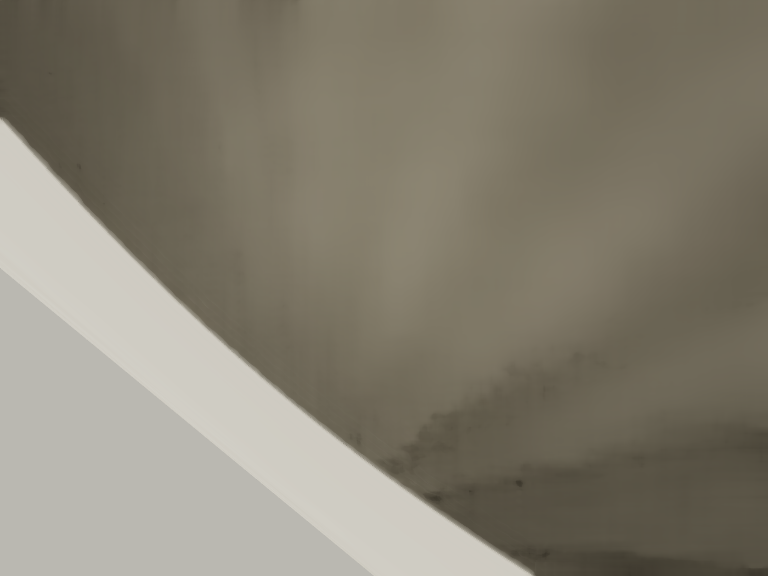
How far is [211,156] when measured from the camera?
20.1 cm

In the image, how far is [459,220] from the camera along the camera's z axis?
135 millimetres

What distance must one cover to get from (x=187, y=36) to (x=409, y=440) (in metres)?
0.334

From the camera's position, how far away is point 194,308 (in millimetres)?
476

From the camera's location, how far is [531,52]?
88 mm

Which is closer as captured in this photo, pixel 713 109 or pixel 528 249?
pixel 713 109

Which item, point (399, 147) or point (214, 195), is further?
point (214, 195)

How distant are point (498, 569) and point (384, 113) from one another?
5.00 inches

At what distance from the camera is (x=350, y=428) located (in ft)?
1.459

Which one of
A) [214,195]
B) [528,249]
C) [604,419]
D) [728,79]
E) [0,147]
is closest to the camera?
[0,147]

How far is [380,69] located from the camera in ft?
0.369

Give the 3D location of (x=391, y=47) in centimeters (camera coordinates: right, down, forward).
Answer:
(0.2, -7.0, 10.6)

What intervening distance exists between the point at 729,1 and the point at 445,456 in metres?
0.324

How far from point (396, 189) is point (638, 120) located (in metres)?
0.079

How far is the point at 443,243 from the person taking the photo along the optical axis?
148 mm

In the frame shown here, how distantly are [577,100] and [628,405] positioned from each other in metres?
0.125

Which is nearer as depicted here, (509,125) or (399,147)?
(509,125)

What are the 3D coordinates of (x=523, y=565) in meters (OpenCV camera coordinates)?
(0.163, 0.325, 0.426)

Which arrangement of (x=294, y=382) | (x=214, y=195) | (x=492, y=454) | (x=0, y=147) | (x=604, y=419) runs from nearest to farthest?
(x=0, y=147) → (x=604, y=419) → (x=214, y=195) → (x=492, y=454) → (x=294, y=382)

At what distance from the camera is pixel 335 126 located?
0.138 meters

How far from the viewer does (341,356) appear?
29.7cm

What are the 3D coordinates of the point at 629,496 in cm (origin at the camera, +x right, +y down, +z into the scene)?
(13.4, 11.3, 19.8)

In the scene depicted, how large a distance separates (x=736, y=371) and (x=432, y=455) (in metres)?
0.267
